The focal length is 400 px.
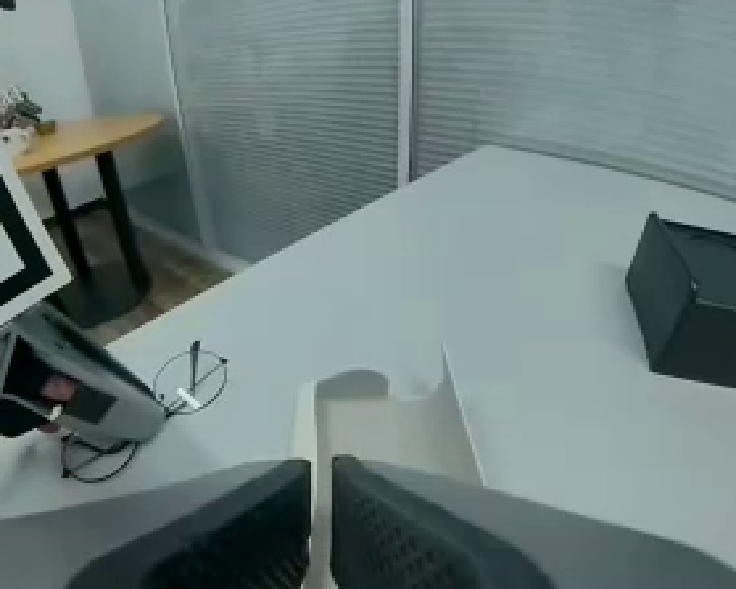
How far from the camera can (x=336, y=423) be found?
26.1 cm

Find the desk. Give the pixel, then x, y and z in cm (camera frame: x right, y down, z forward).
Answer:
(579, 241), at (27.2, -6.4, 49.0)

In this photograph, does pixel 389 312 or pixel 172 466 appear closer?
pixel 172 466

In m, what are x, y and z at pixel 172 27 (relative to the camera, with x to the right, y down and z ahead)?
(-0.826, -1.155, 1.387)

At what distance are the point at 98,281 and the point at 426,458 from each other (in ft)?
7.21

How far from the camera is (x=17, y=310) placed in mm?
129

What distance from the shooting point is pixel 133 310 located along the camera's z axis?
1.72 meters

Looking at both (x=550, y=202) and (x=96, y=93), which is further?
(x=96, y=93)

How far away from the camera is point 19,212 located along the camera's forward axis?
12.6 cm

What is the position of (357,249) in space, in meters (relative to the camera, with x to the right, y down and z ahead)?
(-0.012, -0.052, 0.465)

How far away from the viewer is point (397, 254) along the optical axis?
0.46 m

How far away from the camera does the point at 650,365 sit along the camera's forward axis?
0.30 m

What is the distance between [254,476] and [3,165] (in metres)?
0.15

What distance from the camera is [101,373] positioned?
0.633ft

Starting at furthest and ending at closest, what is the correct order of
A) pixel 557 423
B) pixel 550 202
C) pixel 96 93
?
pixel 96 93
pixel 550 202
pixel 557 423

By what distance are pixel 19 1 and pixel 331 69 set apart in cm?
238.0

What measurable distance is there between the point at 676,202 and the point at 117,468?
33.93 inches

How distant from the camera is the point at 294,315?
1.183ft
